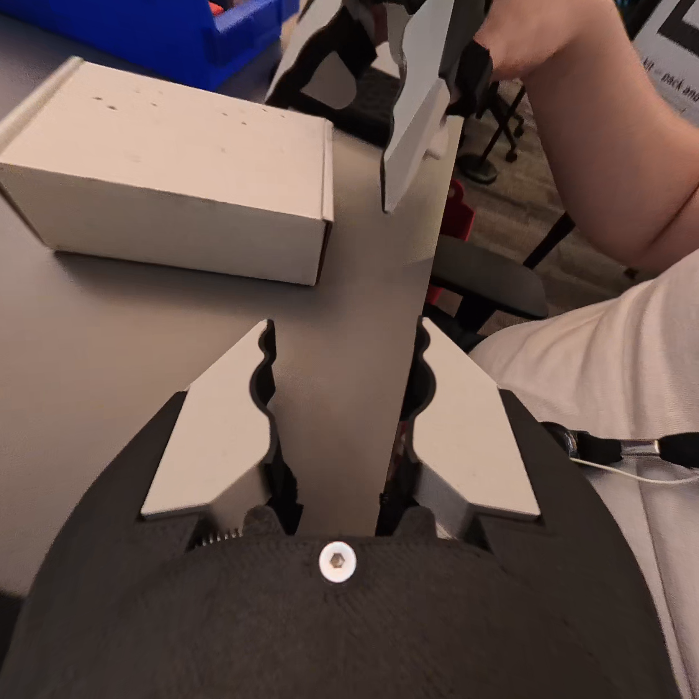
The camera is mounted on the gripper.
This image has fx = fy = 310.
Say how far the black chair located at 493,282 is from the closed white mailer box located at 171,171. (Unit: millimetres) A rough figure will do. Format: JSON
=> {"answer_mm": 395}
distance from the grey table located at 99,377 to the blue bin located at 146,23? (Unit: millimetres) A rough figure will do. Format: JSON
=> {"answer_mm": 303}
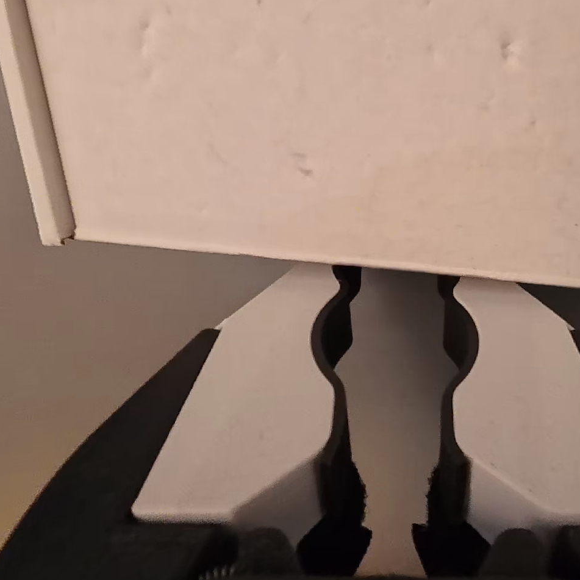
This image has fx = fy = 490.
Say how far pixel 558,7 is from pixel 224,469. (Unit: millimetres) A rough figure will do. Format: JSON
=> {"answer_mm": 89}
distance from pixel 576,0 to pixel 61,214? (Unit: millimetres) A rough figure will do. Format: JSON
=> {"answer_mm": 110}
